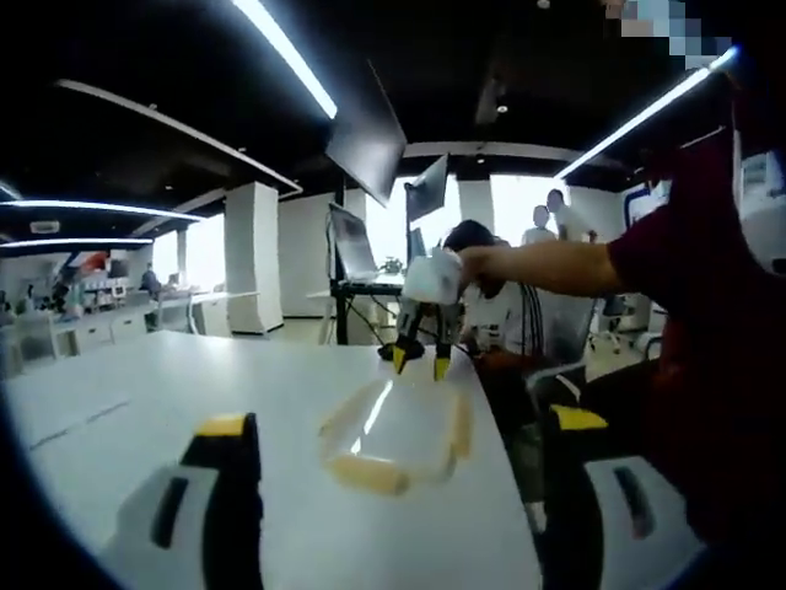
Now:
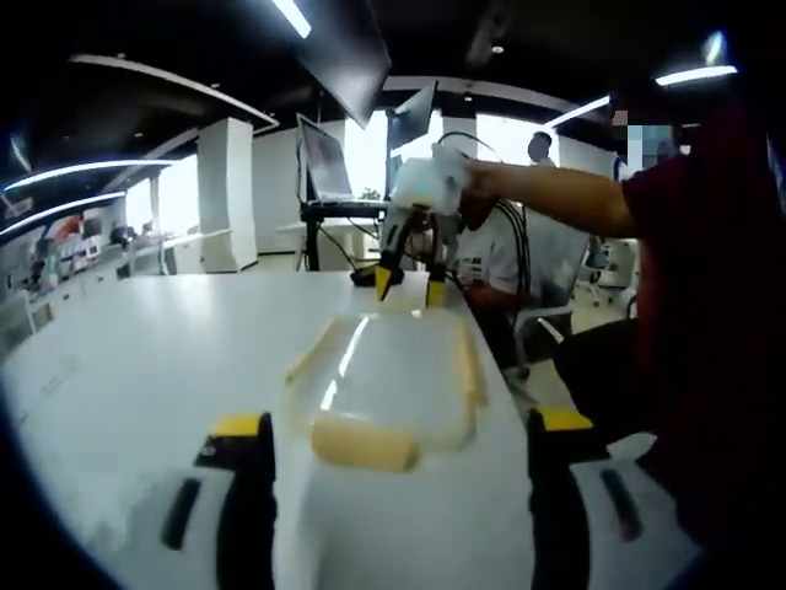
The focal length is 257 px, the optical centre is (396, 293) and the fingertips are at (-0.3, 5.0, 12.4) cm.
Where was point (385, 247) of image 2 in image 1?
[400, 331]
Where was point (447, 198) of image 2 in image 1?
[444, 295]
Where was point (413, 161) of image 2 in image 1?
[418, 259]
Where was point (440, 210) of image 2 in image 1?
[441, 302]
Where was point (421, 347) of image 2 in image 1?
[427, 412]
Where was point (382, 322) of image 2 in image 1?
[399, 391]
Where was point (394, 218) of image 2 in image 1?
[406, 308]
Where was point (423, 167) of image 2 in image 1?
[425, 267]
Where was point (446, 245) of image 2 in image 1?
[449, 327]
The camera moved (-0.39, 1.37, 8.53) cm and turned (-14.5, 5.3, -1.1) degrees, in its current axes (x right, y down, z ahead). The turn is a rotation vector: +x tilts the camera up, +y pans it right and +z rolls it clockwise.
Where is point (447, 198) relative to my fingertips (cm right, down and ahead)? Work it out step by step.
Same point in image 1: (444, 295)
Lens distortion: too large to triangulate
Depth by eye ≈ 25.9 cm
Right of the camera ≈ 5.5 cm
Down from the camera ≈ -10.2 cm
Offset = (right, down, depth) − fingertips = (5.5, -10.2, 25.9) − (-0.3, 5.0, 12.4) = (5.8, -15.2, 13.5) cm
Between the fingers? no
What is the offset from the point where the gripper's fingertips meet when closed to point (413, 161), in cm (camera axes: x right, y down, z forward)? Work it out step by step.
Same point in image 1: (418, 259)
Lens distortion: too large to triangulate
Depth by eye ≈ 26.1 cm
Right of the camera ≈ 1.8 cm
Down from the camera ≈ -14.8 cm
Offset = (right, down, depth) − fingertips = (1.8, -14.8, 26.1) − (-0.3, 5.0, 12.4) = (2.1, -19.8, 13.7) cm
Between the fingers? no
